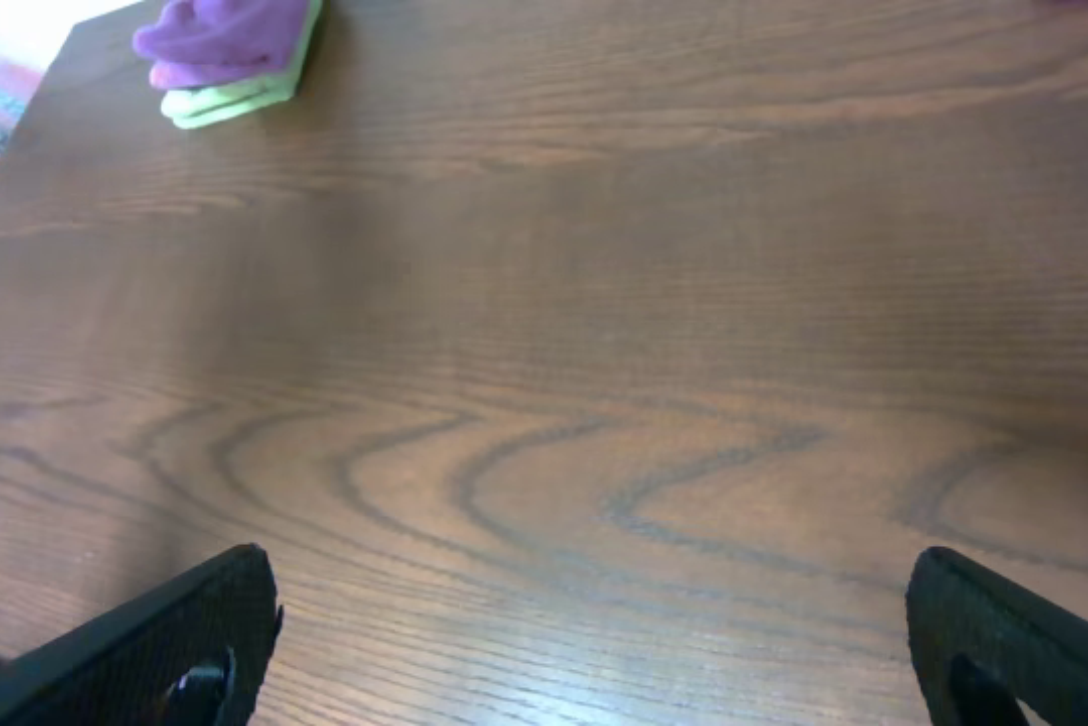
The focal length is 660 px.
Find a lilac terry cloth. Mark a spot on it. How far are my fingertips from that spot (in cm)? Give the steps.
Where the fingertips would meet: pixel (581, 600), depth ≈ 9.5 cm
Lilac terry cloth: pixel (218, 41), depth ≈ 56.5 cm
Forward = object depth − fingertip depth = 56.5 − 9.5 = 47.0 cm
Right of the fingertips ≈ -31.7 cm
Down from the fingertips ≈ -31.3 cm
Distance = √(forward² + right² + down²) = √(47.0² + (-31.7)² + (-31.3)²) = 64.8 cm
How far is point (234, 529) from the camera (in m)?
0.430
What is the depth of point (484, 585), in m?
0.347
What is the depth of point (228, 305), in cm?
52.0
